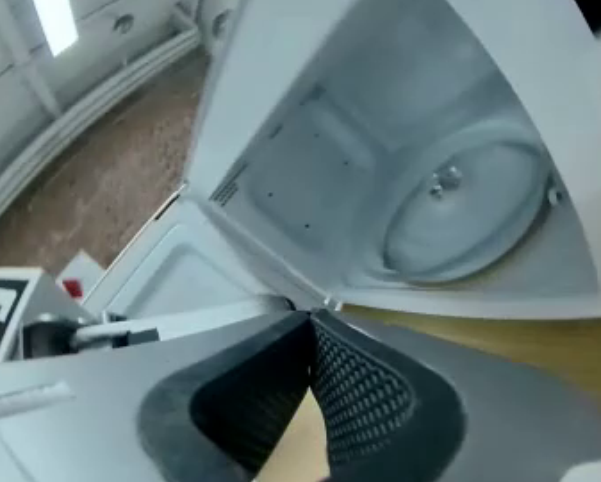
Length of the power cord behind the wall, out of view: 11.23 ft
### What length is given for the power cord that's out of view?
The power cord's length is given as 11.23 ft.

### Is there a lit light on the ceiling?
Yes, there is.

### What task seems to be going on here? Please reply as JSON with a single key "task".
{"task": "using a gripper to open or close the door of a white microwave-like appliance"}

### Please report the distance between the lens and the surface at <293, 400>. (in millimetres) Leave out the unit.
107

### Check if the surface at <273, 174> is closer to camera than the plate near <464, 206>.
Nope.

### What's the camera depth reading for the surface at <200, 368> in millimetres? Leave out the unit.
70

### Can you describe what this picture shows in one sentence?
A gripper with dark, textured fingers is in front of an open white appliance that looks like a microwave, with a round turntable inside and a brown wall and ceiling light in the background.

